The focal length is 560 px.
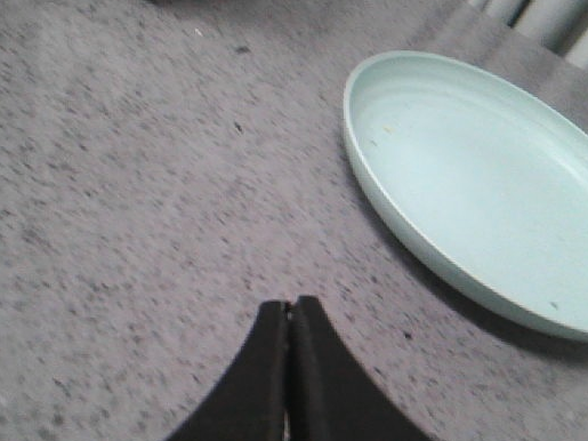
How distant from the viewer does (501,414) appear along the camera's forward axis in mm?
227

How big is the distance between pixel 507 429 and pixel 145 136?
0.638ft

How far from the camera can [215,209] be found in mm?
241

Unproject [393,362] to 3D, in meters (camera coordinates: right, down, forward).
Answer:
(0.039, 0.056, 0.223)

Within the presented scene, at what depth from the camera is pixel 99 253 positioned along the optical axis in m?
0.205

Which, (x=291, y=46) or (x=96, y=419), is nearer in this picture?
(x=96, y=419)

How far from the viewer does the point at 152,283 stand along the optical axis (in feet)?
0.673

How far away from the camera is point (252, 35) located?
1.153 feet

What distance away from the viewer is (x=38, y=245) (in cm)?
19.8

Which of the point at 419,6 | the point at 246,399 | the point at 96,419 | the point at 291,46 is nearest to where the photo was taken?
the point at 246,399

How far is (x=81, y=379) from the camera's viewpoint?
0.175 m

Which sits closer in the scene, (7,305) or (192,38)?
(7,305)

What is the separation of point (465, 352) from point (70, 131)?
0.192 meters

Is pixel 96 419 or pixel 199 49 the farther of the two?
pixel 199 49

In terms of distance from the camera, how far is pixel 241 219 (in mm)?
243

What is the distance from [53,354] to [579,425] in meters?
0.207

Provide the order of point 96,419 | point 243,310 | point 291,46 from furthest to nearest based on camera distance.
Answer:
point 291,46 > point 243,310 > point 96,419

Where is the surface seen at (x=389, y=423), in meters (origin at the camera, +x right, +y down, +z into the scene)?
(0.012, 0.026, 0.073)

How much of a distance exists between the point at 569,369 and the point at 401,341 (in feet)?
0.283

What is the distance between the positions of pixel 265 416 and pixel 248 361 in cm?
1.5

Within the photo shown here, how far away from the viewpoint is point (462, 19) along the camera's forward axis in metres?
0.513

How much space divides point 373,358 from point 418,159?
138mm

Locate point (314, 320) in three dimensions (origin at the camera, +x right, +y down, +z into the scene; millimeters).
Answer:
(4, 18, 103)
